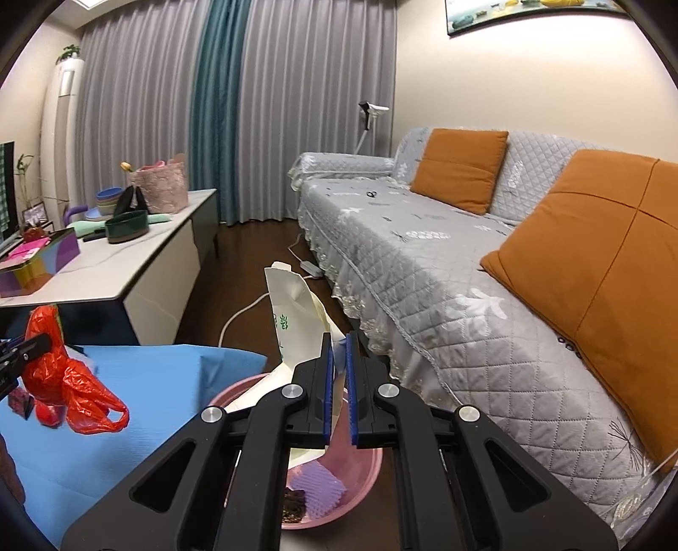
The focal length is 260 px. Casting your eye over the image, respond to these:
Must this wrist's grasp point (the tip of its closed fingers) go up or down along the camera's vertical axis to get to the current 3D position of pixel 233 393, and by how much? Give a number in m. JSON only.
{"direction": "down", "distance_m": 0.123}

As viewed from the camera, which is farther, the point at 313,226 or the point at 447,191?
the point at 313,226

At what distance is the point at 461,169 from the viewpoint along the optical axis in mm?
994

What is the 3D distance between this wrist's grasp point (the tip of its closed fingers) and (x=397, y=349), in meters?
0.441

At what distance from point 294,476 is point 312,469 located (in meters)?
0.038

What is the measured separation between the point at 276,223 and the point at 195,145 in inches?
38.73

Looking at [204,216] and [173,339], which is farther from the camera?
[204,216]

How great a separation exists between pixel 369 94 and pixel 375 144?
492mm

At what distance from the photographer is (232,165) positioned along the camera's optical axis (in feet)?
5.996

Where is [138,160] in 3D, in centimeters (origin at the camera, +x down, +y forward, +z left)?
(-98.5, 151.9, 166.7)

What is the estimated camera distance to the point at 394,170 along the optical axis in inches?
67.24

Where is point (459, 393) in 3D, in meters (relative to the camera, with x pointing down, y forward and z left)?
(0.173, 0.336, -0.181)

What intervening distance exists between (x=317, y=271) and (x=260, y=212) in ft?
3.775

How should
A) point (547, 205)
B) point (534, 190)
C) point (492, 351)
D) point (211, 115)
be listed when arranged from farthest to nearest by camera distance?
point (211, 115), point (534, 190), point (547, 205), point (492, 351)

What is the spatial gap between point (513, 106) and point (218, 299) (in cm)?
163.8

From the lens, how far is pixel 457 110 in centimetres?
120.0

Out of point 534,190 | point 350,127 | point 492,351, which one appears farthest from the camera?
point 350,127

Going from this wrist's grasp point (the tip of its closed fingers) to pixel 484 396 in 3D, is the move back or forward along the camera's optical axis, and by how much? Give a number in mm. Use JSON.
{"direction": "forward", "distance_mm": 161}

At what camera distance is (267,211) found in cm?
213.0

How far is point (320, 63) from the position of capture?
1.633m

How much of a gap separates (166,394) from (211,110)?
209.1 centimetres

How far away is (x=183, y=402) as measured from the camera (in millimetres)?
274

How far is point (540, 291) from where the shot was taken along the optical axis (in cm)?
29.2

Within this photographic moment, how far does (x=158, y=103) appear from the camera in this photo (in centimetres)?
136.2

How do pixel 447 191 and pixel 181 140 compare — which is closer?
pixel 447 191

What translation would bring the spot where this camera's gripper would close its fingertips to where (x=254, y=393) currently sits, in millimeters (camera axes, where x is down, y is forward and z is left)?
(43, 31, 60)

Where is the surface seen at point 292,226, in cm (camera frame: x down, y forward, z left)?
(-41.3, 204.6, 37.6)
